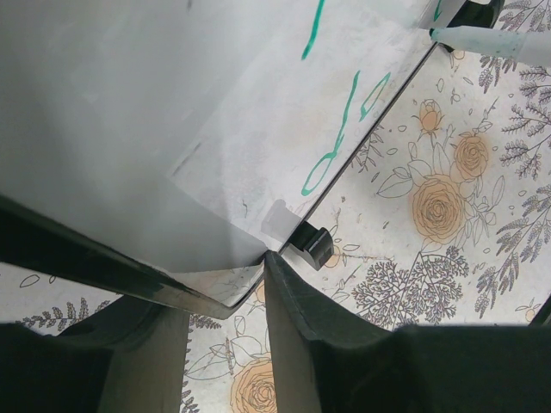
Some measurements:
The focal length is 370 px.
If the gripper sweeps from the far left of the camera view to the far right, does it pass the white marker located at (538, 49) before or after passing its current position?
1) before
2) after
2)

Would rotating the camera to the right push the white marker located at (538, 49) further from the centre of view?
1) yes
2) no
2)

